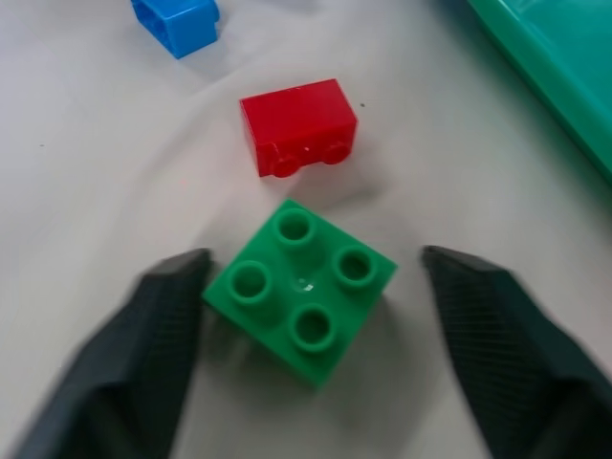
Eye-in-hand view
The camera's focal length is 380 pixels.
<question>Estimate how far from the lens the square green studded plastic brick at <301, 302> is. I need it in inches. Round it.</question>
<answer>About 3 inches</answer>
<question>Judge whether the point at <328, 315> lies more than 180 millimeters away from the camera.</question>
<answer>No</answer>
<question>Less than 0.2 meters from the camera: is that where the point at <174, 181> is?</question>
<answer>Yes</answer>
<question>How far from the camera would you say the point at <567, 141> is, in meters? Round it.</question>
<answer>About 0.13 meters</answer>
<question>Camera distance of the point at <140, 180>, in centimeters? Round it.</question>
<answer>About 12 centimeters</answer>
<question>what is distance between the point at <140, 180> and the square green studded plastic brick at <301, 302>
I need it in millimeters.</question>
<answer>About 73 millimeters</answer>
